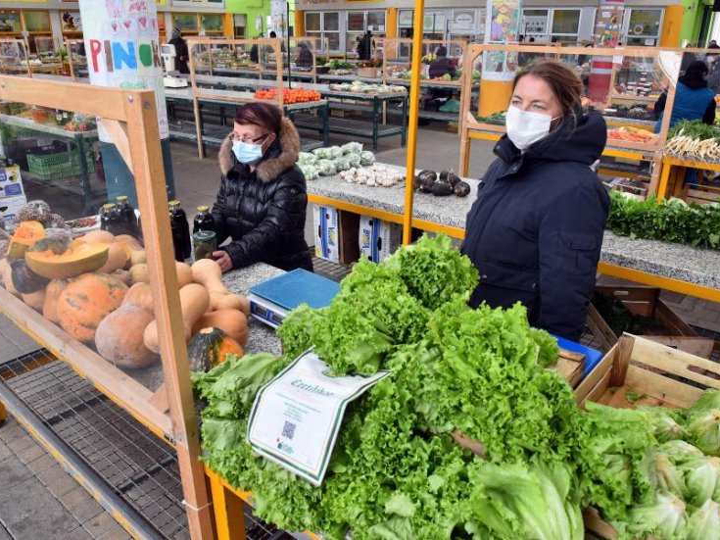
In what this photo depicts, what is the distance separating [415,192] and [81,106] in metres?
3.50

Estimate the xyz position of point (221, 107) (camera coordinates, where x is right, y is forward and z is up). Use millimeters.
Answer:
(-2919, 12053, 3436)

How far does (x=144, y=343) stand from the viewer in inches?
64.8

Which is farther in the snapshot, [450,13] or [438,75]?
[450,13]

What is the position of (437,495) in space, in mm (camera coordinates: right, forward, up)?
(156, 1154, -455)

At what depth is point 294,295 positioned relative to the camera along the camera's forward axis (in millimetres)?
2241

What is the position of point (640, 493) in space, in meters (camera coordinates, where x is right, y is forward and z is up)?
(0.57, 1.17, -0.46)

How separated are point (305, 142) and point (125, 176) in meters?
10.8

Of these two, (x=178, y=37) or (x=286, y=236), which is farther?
(x=178, y=37)

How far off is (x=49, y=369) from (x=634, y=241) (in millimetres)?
3618

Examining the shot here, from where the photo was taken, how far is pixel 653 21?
1789 cm

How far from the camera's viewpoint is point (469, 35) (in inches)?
785

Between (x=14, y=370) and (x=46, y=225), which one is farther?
(x=14, y=370)

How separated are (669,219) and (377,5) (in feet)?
70.5

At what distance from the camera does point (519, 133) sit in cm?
235

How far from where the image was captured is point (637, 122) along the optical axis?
7.50 metres

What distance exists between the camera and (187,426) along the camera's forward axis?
1.56 metres

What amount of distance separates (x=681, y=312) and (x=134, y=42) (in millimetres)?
5513

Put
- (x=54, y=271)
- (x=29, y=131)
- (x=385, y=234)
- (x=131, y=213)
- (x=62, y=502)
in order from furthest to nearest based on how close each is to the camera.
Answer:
(x=385, y=234), (x=62, y=502), (x=29, y=131), (x=54, y=271), (x=131, y=213)

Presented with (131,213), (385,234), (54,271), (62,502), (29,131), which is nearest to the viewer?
(131,213)

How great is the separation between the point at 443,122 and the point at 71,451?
13.4 metres

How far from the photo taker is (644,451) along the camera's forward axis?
3.92 ft

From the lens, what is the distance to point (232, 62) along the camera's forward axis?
15644 millimetres
